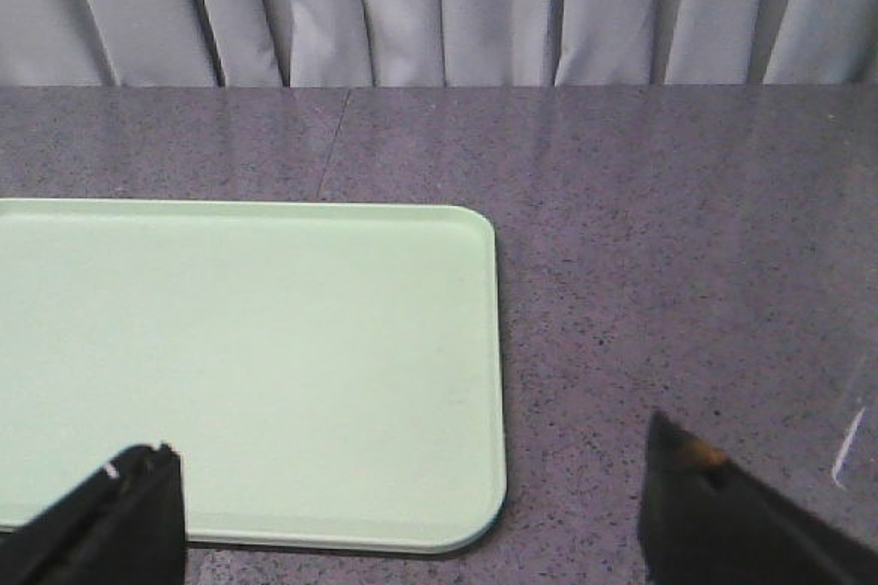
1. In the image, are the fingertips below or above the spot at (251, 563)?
above
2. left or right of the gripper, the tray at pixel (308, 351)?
left
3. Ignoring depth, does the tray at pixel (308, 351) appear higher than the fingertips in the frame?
yes
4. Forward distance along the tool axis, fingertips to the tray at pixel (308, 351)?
28 cm
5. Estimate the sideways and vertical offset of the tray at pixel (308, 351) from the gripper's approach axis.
left 5 cm, down 11 cm
